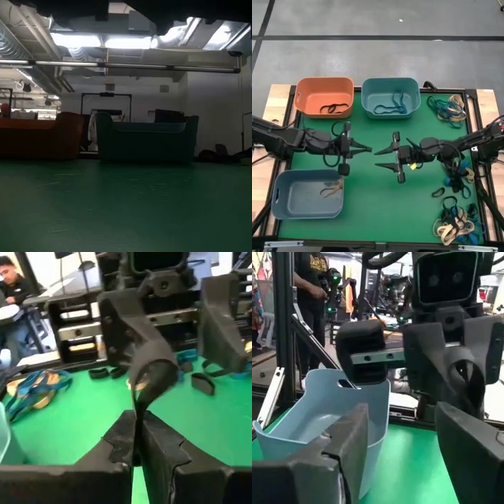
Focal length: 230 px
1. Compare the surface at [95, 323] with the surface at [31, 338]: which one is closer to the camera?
The surface at [95, 323]
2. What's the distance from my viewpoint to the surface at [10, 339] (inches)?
88.9 inches
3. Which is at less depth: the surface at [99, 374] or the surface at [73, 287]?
The surface at [99, 374]
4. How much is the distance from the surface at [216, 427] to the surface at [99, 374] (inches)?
12.4 inches
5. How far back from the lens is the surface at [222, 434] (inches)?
14.9 inches
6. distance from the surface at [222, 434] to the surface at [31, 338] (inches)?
89.3 inches
